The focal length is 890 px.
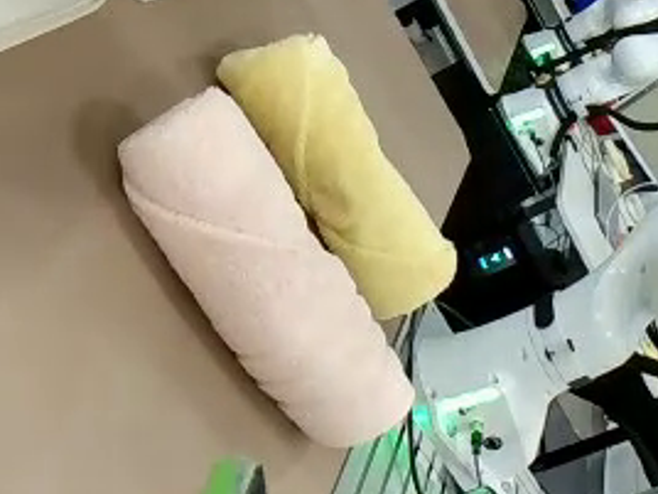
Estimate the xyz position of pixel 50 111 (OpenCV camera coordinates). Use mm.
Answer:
(-148, -69, 453)

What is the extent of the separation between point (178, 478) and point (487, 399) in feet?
2.08

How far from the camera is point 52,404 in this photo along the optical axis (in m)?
0.38

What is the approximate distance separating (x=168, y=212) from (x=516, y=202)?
1.74 m

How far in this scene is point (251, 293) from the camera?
0.47 metres

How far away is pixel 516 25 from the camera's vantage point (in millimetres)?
2533

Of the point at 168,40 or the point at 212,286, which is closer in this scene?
the point at 212,286

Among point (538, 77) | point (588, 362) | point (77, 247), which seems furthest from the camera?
point (538, 77)

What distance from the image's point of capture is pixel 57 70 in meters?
0.47

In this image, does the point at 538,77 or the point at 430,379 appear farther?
the point at 538,77

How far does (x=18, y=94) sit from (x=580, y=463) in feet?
10.05

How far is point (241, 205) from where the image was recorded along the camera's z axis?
45.9 cm

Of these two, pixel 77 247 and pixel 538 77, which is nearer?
pixel 77 247

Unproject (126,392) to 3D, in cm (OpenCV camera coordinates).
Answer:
(-9.9, 6.9, 41.9)

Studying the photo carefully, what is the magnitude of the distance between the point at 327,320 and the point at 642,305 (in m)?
0.58

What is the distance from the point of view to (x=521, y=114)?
2.08m

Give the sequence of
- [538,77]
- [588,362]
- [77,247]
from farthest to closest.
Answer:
[538,77] > [588,362] > [77,247]

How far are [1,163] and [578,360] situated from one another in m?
0.73

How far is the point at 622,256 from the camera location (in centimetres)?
97.5

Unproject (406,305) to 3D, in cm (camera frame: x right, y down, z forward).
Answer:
(5.5, 4.3, 64.4)

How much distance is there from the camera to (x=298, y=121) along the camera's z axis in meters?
0.60

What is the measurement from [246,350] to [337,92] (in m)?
0.21

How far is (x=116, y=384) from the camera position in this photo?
0.42 metres
